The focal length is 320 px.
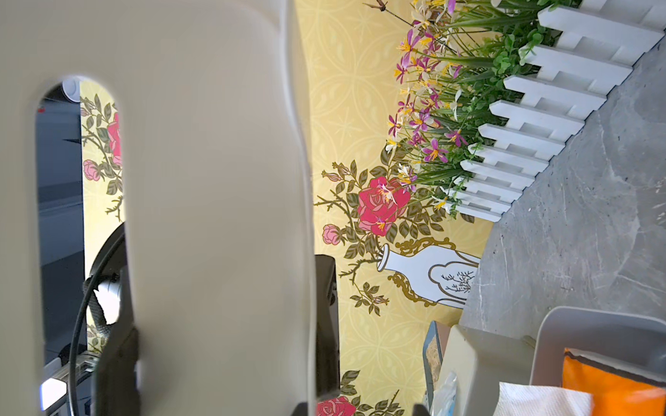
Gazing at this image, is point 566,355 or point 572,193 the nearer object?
point 566,355

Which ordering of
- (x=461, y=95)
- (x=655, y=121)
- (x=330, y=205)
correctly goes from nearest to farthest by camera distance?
1. (x=655, y=121)
2. (x=461, y=95)
3. (x=330, y=205)

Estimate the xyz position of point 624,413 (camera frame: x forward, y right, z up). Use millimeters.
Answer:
(149, 150, -98)

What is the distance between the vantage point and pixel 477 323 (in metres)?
0.57

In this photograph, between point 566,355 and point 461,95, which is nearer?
point 566,355

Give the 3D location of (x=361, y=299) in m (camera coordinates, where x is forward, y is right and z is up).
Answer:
(0.769, 0.072, -0.209)

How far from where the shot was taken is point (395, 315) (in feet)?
2.51

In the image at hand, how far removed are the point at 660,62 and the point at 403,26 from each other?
1.441 ft

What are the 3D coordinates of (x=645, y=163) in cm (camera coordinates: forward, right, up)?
(27.6, 28.2, 3.8)

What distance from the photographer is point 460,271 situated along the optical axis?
709 millimetres

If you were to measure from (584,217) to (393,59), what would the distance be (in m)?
0.46

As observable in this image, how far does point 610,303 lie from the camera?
0.874 ft

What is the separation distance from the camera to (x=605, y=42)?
0.34 m

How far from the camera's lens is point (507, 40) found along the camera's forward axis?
378 mm

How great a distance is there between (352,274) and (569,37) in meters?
0.56

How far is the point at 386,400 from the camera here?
79.5cm

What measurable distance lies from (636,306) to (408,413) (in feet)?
2.26

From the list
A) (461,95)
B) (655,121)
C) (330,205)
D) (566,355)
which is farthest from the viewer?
(330,205)

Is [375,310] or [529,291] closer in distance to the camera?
[529,291]

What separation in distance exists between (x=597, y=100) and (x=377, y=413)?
784 millimetres

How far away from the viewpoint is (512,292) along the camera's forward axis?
0.45 metres

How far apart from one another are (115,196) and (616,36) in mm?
944

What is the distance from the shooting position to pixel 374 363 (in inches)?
31.11
